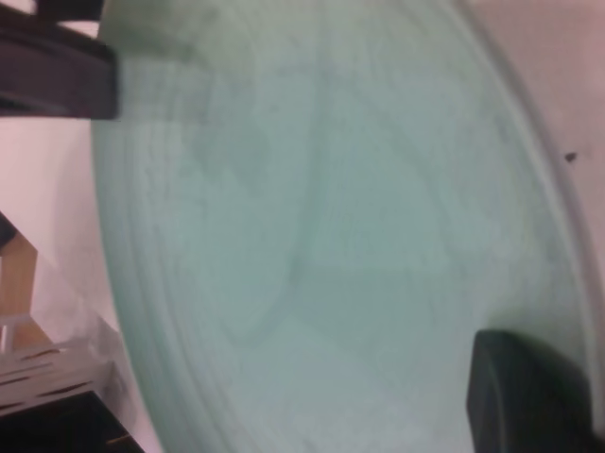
**Question:** The spot at column 534, row 86 or the spot at column 27, row 126: which one is nearer the camera?
**Answer:** I'd say the spot at column 534, row 86.

**Question:** Determine whether the spot at column 578, row 125 is positioned at a distance of less than 10 cm from the camera. (yes/no)
**Answer:** no

**Question:** How far is the spot at column 601, row 238 away from the spot at column 525, row 61 in cm? A rough figure will do.
**Answer:** Looks like 8 cm.

**Question:** depth check: the spot at column 525, row 61 beyond the spot at column 25, row 176? (yes/no)
**Answer:** no

**Question:** How far does the camera sit from the spot at column 601, row 238 in cm? A rough figure will do.
**Answer:** The camera is 23 cm from the spot at column 601, row 238.

**Question:** how far apart the spot at column 534, row 86 and the spot at column 27, row 126
[cm] A rough figure will do.
**Answer:** Somewhere around 49 cm.

**Question:** How far off is the spot at column 538, row 107 from whoever took this picture in cm? A rough figure will do.
**Answer:** I'd say 24 cm.

**Question:** How far is the spot at column 578, row 125 to the spot at column 25, row 176 in cm? A rough figure will do.
**Answer:** It comes to 52 cm.

